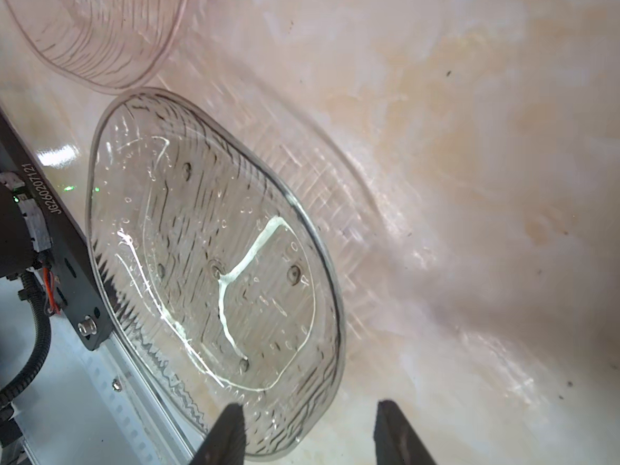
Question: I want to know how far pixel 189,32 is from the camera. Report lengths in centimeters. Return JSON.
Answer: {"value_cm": 13}

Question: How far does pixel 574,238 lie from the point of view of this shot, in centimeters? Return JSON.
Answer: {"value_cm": 9}

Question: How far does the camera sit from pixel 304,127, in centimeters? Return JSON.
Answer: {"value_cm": 12}

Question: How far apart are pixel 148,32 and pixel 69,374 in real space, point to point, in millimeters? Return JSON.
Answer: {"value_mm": 321}

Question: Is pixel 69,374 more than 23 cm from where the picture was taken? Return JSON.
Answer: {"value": true}

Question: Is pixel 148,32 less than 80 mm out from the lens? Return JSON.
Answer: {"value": false}

